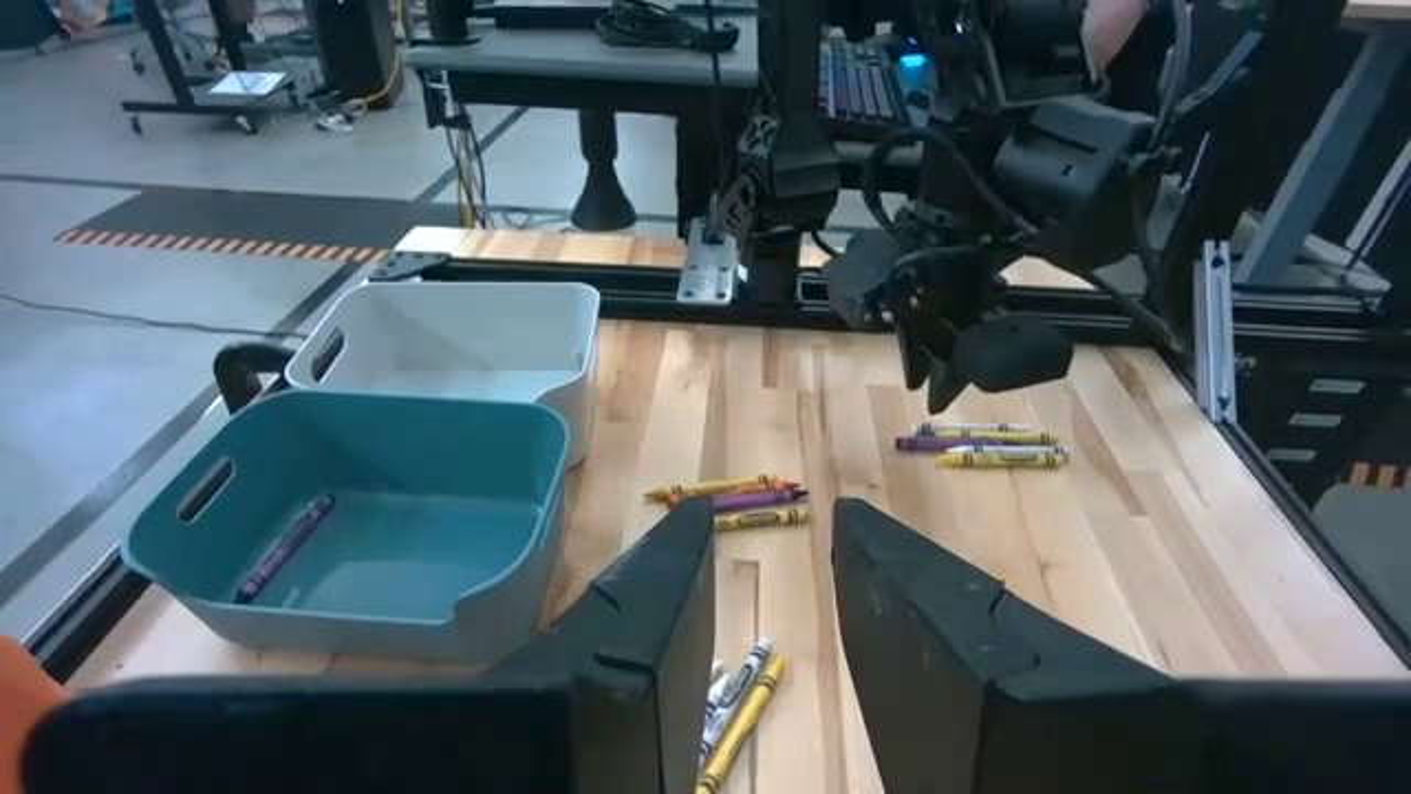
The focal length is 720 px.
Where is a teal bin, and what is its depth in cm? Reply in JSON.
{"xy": [413, 574], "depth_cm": 42.8}
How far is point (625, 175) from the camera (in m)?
3.30
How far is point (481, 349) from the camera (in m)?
0.58
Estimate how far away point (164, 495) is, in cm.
37.0
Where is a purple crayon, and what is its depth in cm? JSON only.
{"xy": [320, 508], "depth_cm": 45.8}
